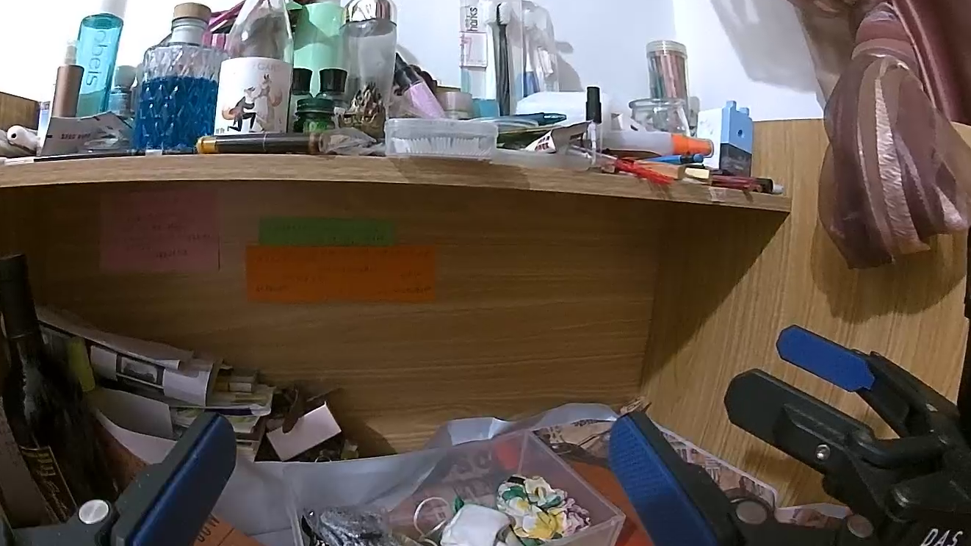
<question>Along the camera's axes, how far is it from the orange strip at x=282, y=275 to the green strip at x=278, y=232 in each of left/right, up/down and forward/back?</question>
<answer>Left 0.1 inches; up 1.7 inches; back 0.4 inches</answer>
<question>Is the orange strip at x=282, y=275 too wide to grasp if the fingers open to 3 inches?</question>
<answer>No</answer>
